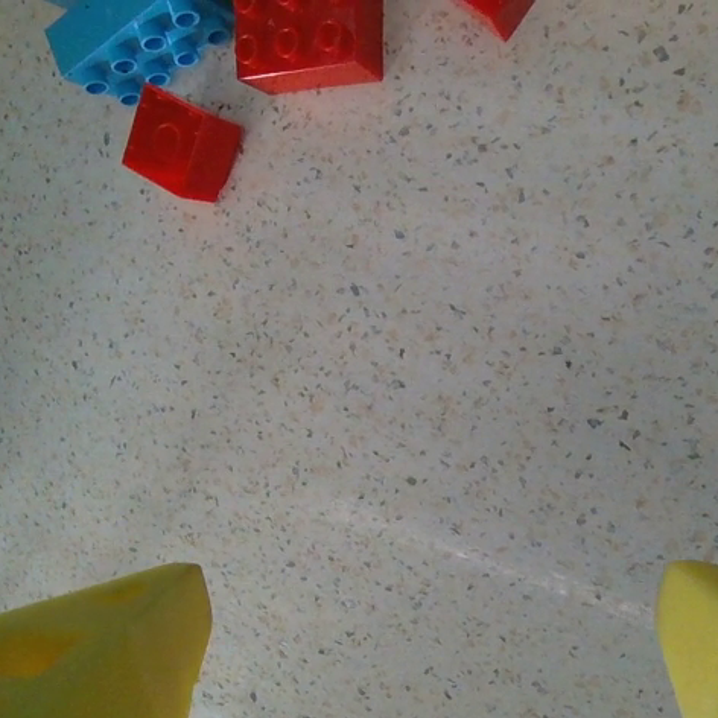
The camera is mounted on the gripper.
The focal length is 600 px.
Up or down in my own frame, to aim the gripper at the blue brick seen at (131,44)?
Up
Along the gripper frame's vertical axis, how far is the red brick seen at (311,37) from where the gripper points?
Up by 0.085 m
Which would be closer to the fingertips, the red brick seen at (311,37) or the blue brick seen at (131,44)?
The red brick
